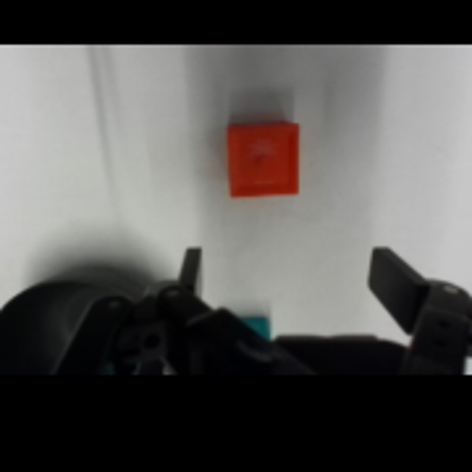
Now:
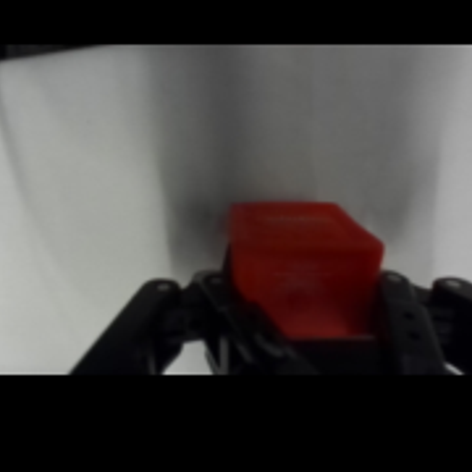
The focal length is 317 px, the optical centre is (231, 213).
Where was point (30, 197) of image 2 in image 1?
[98, 103]
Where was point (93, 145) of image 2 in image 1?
[138, 71]
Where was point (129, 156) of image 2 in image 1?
[160, 78]
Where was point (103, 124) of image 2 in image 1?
[145, 58]
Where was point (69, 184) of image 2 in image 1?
[122, 95]
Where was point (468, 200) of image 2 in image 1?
[360, 113]
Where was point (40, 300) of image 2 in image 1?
[101, 171]
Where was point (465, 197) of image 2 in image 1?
[359, 111]
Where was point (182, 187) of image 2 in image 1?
[191, 99]
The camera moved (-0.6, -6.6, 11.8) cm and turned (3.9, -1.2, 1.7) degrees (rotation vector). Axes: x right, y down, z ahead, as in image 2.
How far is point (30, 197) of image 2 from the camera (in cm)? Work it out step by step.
In image 1: (98, 103)
Lens distortion: small
With the camera's turn undone = (98, 103) rotated by (-3.9, 1.2, -1.7) degrees = (106, 131)
Shift in x = 106 - 30 = 76 px
Pixels from centre = 106 - 231 = -125 px
Depth = (focal length * move right - pixels from centre * move ahead) / shift = (317 * (-0.6) - (-125) * 11.8) / 76 = (-190.2 - (-1475)) / 76 = 1284.8 / 76 = 16.9 cm
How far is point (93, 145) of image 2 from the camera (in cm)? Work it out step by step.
In image 1: (138, 71)
Lens distortion: small
With the camera's turn undone = (138, 71) rotated by (-3.9, 1.2, -1.7) degrees = (144, 100)
Shift in x = 144 - 93 = 51 px
Pixels from centre = 144 - 231 = -87 px
Depth = (focal length * move right - pixels from centre * move ahead) / shift = (317 * (-0.6) - (-87) * 11.8) / 51 = (-190.2 - (-1026.6)) / 51 = 836.4 / 51 = 16.4 cm
